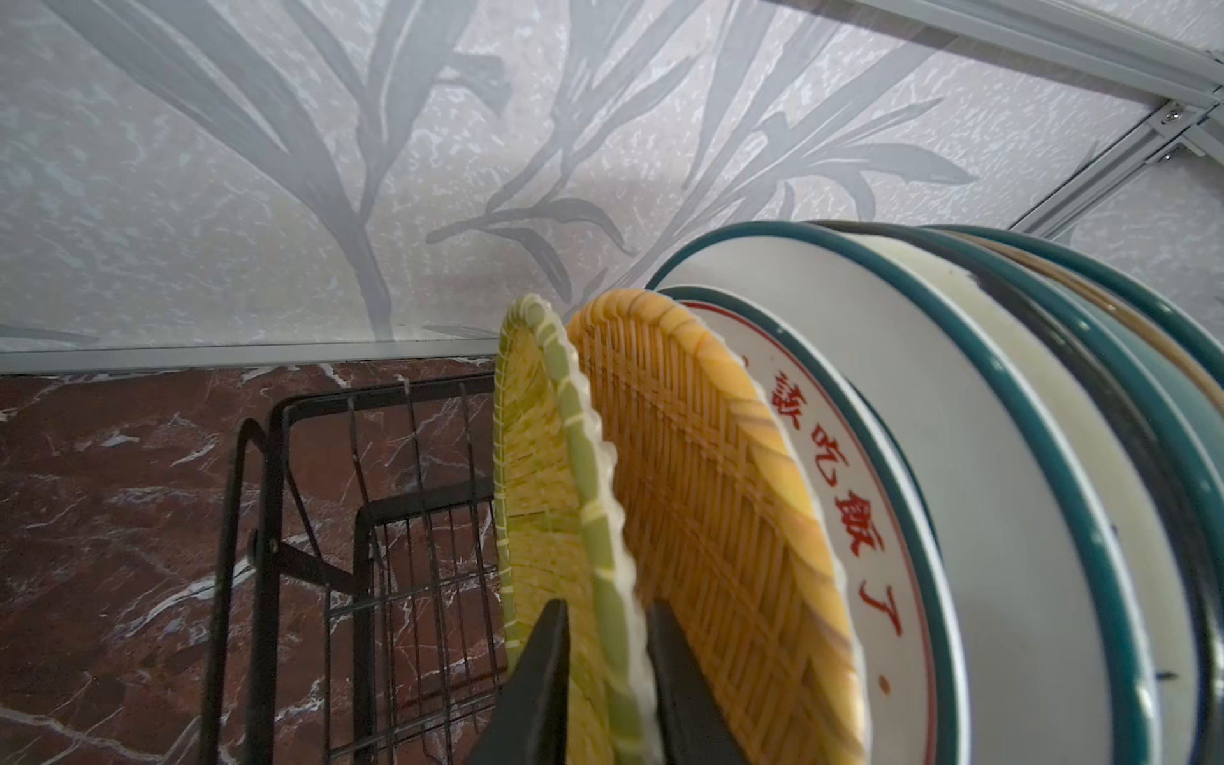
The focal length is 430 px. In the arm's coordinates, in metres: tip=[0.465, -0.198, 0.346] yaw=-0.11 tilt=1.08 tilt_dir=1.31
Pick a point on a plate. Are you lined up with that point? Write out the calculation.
Plate: pixel (903, 614)
Where the gripper would land if lowered vertically: (610, 623)
Offset right in the picture ≈ 0.058 m
Offset up in the picture ≈ 0.000 m
Picture right, in the arm's axes = (cos(yaw), sin(yaw)) = (cos(-0.11), sin(-0.11)) = (0.994, -0.110)
Picture up, in the arm's axes = (-sin(yaw), cos(yaw)) = (0.110, 0.994)
Move = offset right * picture right + offset up * picture up = 0.058 * (0.994, -0.110) + 0.000 * (0.110, 0.994) = (0.058, -0.006) m
New position = tip + move = (0.465, -0.198) + (0.058, -0.006) = (0.523, -0.204) m
Distance to move = sqrt(0.058^2 + (-0.006)^2) = 0.058 m
Lined up (within 0.02 m)? 0.058 >= 0.02, so no
